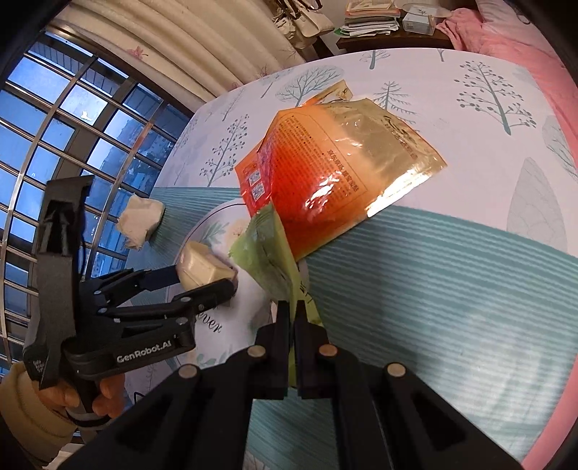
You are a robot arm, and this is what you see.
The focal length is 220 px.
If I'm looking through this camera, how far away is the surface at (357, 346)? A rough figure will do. 12 centimetres or so.
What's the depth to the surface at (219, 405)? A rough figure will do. About 5 centimetres.
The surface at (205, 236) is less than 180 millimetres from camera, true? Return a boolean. False
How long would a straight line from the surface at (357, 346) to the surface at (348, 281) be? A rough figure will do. approx 4 centimetres
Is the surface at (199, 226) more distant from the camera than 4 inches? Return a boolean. True
